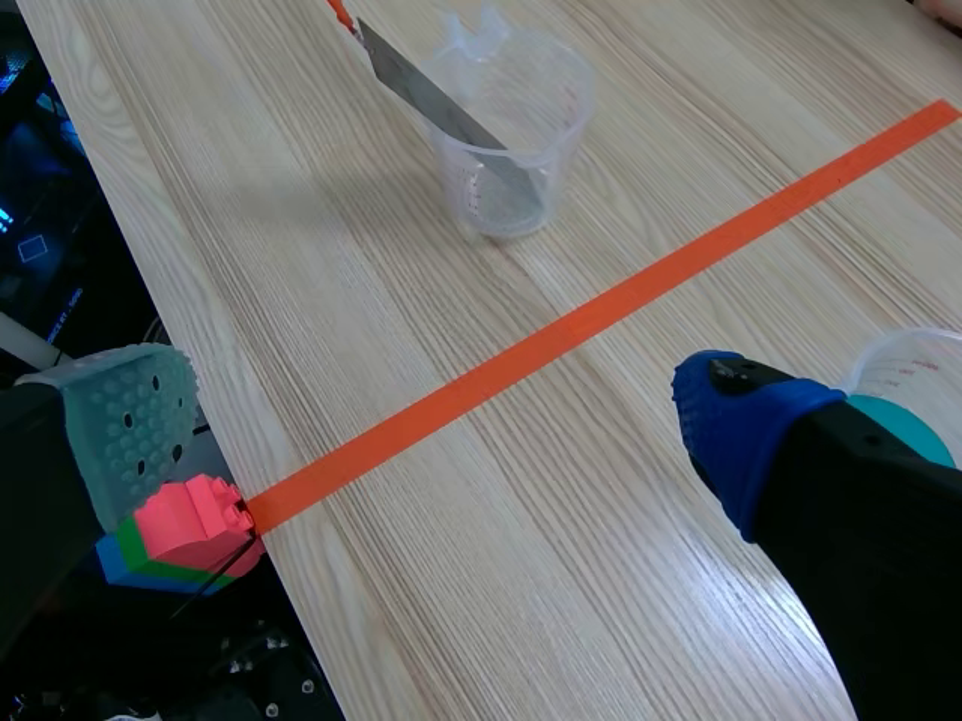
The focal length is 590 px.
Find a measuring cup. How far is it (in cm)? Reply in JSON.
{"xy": [526, 86], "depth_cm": 35.2}
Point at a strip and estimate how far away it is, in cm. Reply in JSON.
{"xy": [396, 434], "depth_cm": 32.2}
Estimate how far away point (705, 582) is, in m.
0.290
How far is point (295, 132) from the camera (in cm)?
41.3
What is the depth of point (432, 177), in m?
0.396
